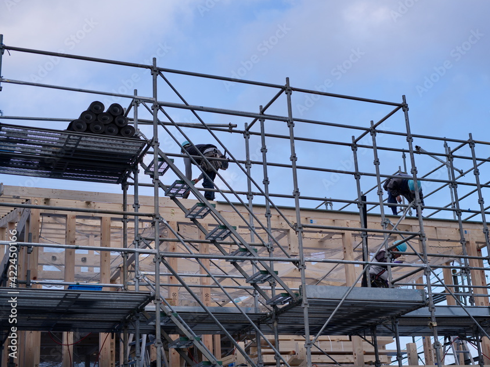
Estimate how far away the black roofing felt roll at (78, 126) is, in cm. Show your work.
Opposite edges: (68, 124), (87, 127)
Physical span ≈ 32.1 cm
Span in pixels = sqrt((87 - 68)^2 + (127 - 124)^2) = 19 px
Focal length ≈ 750 px
Distance = focal length * physical span / span in pixels = 750 * 32.1 / 19 = 1267.1 cm
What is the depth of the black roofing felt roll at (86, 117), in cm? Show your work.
Opposite edges: (81, 113), (94, 120)
Physical span ≈ 25.8 cm
Span in pixels = sqrt((94 - 81)^2 + (120 - 113)^2) = 15 px
Distance = focal length * physical span / span in pixels = 750 * 25.8 / 15 = 1290.0 cm
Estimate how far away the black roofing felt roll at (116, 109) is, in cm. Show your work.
Opposite edges: (106, 111), (124, 111)
Physical span ≈ 30.6 cm
Span in pixels = 124 - 106 = 18 px
Distance = focal length * physical span / span in pixels = 750 * 30.6 / 18 = 1275.0 cm
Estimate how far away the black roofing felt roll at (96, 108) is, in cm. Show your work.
Opposite edges: (90, 104), (103, 110)
Physical span ≈ 25.6 cm
Span in pixels = sqrt((103 - 90)^2 + (110 - 104)^2) = 14 px
Distance = focal length * physical span / span in pixels = 750 * 25.6 / 14 = 1371.4 cm
